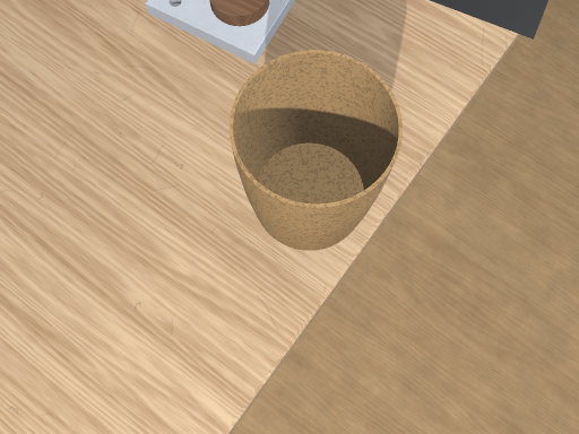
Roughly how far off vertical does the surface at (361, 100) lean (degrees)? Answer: roughly 2 degrees
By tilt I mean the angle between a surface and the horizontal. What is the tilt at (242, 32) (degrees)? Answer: roughly 1 degree
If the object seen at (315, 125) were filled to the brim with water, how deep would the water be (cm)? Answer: roughly 8 centimetres
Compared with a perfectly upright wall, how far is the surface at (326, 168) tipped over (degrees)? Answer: roughly 90 degrees
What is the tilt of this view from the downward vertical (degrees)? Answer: roughly 17 degrees
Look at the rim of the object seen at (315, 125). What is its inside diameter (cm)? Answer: roughly 7 centimetres
